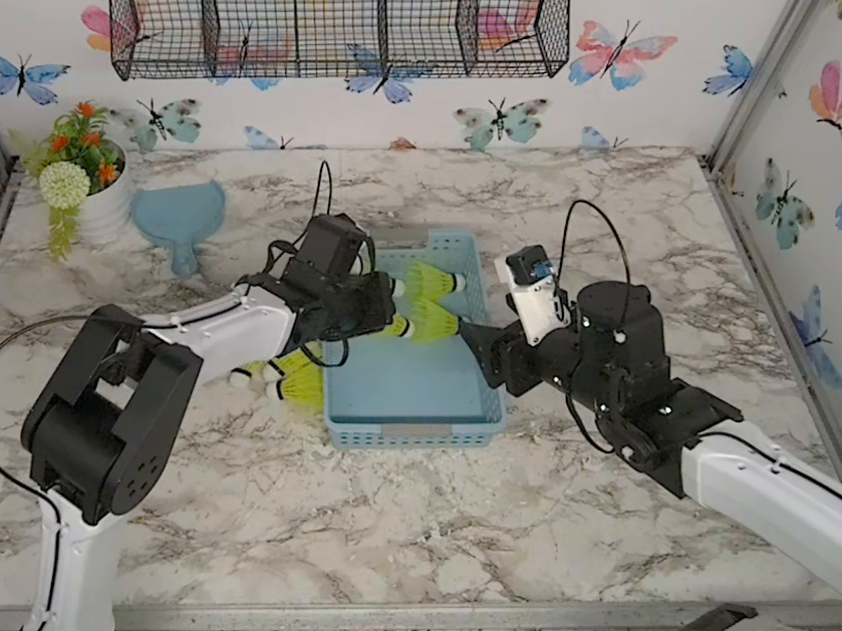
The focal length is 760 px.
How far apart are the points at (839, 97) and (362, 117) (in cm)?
65.0
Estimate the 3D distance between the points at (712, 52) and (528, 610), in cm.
81.6
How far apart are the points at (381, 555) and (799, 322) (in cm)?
69.6
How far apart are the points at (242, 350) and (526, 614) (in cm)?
45.5
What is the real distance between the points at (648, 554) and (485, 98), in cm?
67.4
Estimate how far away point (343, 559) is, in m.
0.846
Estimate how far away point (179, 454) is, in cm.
92.2
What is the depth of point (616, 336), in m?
0.632
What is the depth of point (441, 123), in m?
1.230
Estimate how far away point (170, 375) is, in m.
0.533
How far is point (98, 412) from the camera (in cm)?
55.2
